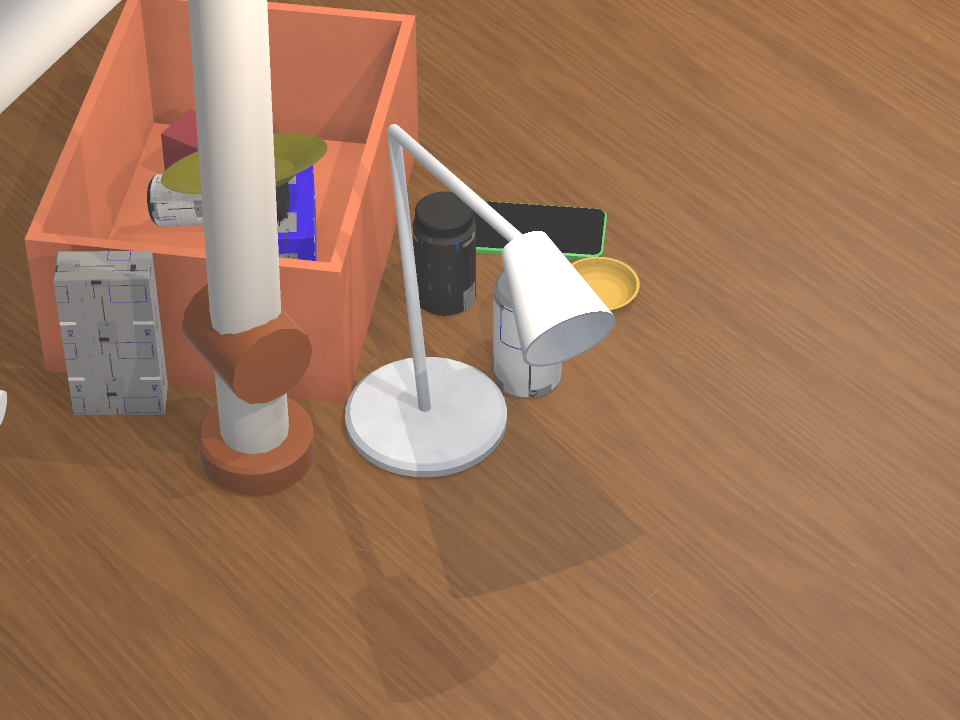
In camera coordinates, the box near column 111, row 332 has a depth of 2.44 metres.
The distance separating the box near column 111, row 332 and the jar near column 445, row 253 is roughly 0.34 metres.
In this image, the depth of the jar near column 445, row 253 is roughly 2.55 metres.
